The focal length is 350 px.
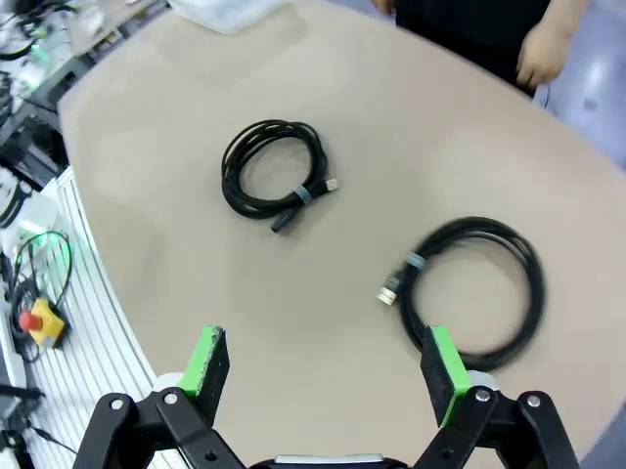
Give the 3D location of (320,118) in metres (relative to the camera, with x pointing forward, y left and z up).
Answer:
(0.457, -0.008, 0.167)

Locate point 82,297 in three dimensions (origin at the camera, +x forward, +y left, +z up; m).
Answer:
(0.625, 0.488, -0.116)

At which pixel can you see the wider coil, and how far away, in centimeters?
(475, 289), 32.7 centimeters

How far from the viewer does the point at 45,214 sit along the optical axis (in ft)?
2.29

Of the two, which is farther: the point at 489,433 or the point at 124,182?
the point at 124,182

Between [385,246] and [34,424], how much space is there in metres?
0.84

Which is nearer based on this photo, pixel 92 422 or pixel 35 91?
pixel 92 422

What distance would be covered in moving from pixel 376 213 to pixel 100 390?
58.4 centimetres

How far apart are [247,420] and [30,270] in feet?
2.32

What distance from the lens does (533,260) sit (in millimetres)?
303

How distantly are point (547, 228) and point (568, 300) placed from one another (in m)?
0.08

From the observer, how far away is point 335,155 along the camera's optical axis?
42.6cm

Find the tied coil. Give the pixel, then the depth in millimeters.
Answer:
(273,174), 437 millimeters

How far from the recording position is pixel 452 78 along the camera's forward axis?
0.44 m

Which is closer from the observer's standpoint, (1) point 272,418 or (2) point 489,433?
(2) point 489,433

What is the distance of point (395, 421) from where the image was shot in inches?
11.73

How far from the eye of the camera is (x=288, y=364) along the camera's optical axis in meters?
0.34

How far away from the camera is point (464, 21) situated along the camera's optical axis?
521 mm

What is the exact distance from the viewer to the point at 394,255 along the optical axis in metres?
0.36
